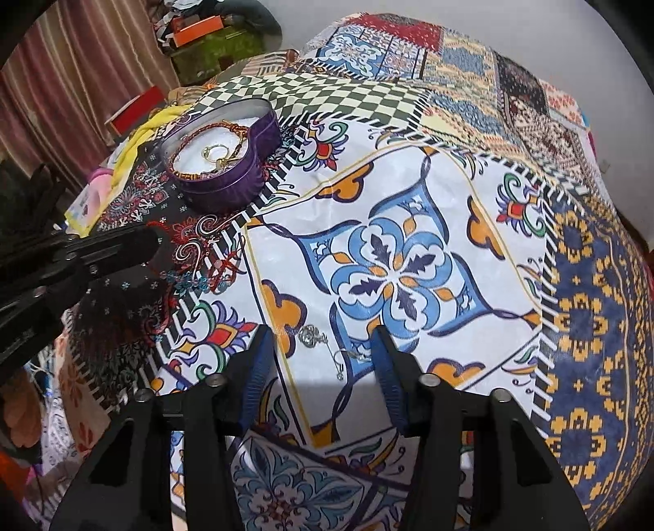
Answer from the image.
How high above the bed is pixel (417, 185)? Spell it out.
nineteen millimetres
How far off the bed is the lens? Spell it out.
one hundred twenty-two millimetres
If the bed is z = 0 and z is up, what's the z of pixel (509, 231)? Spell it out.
nineteen millimetres
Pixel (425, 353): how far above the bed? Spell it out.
zero millimetres
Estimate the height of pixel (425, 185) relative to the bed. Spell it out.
twenty millimetres
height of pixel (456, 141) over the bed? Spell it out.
twenty-six millimetres
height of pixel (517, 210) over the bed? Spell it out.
twenty-three millimetres
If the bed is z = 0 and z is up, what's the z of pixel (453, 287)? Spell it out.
zero millimetres
